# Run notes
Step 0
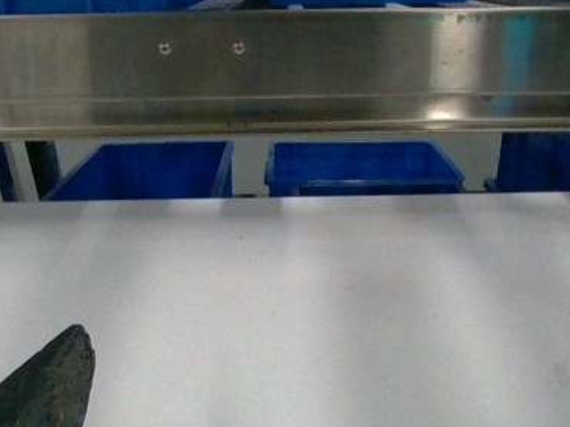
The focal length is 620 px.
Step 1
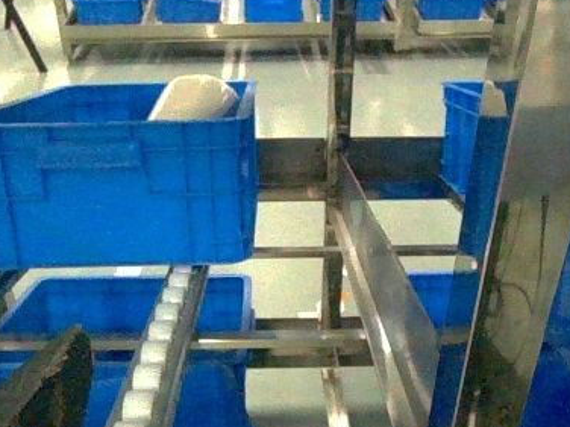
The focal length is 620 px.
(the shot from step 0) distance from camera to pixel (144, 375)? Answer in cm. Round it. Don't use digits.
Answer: thirty-nine centimetres
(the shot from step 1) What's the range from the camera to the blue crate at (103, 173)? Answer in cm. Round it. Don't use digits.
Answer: sixty-three centimetres
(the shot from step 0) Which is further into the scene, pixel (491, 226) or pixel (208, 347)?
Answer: pixel (491, 226)
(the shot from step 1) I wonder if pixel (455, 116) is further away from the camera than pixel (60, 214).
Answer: yes
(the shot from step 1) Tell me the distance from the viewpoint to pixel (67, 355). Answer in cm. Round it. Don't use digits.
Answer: nine centimetres
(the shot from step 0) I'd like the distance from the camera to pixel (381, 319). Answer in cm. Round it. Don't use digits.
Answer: forty-three centimetres
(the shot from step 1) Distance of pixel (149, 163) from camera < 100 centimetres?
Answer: yes
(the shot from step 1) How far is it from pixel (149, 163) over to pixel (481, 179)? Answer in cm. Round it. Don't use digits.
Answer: forty-two centimetres
